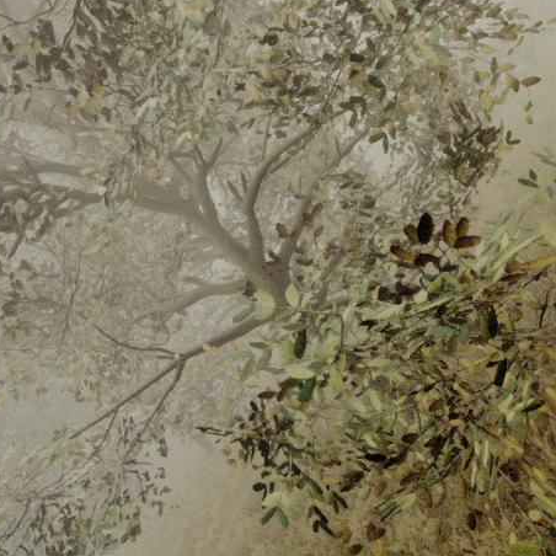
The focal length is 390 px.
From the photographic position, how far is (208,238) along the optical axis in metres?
6.36

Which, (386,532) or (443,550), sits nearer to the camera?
(386,532)

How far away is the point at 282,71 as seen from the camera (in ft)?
7.95

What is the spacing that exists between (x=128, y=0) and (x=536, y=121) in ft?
38.5

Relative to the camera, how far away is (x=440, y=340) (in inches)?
101

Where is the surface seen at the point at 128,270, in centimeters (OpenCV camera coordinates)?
(-310, -23, 849)

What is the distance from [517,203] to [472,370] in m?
6.77

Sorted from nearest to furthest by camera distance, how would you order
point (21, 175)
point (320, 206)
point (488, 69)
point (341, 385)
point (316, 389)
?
point (341, 385), point (316, 389), point (320, 206), point (21, 175), point (488, 69)

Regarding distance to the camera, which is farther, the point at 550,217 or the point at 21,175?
the point at 550,217

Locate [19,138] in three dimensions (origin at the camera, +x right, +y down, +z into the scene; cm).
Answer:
(-327, -180, 506)

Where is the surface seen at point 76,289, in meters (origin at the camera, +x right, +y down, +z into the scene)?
(-2.27, 0.10, 4.67)

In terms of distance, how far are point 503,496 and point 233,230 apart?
262 inches

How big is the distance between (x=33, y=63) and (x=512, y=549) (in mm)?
7312

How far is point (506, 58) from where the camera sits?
14728 millimetres

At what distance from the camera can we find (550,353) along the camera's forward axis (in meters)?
2.01

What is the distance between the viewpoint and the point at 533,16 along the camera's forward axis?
17.6 meters

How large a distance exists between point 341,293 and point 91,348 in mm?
7456

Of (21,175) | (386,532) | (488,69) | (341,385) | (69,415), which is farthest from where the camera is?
(69,415)

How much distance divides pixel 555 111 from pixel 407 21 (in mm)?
9851

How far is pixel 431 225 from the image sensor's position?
154 centimetres

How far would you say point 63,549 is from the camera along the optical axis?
16.5ft

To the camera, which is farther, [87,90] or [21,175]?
[21,175]

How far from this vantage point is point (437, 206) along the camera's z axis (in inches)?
241
